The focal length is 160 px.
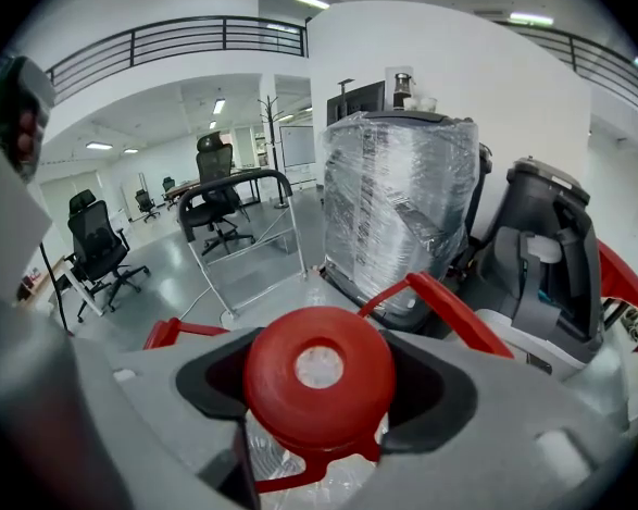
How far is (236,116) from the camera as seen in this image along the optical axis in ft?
14.377

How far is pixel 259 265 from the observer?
80.3cm

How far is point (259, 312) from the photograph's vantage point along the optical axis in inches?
33.25

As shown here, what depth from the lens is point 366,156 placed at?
53.4cm

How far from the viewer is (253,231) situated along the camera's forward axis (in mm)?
2016

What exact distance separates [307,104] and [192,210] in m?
5.391

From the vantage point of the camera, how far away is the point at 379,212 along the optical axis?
58.9 centimetres

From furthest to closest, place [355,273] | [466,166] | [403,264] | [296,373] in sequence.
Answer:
[355,273], [403,264], [466,166], [296,373]

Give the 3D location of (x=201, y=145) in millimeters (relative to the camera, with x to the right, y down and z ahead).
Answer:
(-1214, -1119, 1287)

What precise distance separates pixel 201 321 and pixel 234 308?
0.460 metres

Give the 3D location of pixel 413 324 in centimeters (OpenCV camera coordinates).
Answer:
(47.6, 35.5, 72.8)

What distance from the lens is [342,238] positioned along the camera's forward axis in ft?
2.666

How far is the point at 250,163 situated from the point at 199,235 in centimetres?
614.8

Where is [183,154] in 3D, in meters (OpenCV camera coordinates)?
(-5.035, -3.647, 4.472)

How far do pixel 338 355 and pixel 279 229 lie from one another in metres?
2.024

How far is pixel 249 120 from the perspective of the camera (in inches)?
199.62

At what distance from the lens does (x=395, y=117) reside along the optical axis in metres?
0.420

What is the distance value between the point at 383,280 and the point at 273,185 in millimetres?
3120

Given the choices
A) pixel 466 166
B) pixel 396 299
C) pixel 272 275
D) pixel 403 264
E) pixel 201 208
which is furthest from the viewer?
pixel 201 208

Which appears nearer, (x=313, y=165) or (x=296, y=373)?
(x=296, y=373)

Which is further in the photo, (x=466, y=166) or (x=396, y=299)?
(x=396, y=299)

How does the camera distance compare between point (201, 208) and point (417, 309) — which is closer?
point (417, 309)

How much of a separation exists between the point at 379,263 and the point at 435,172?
0.410m
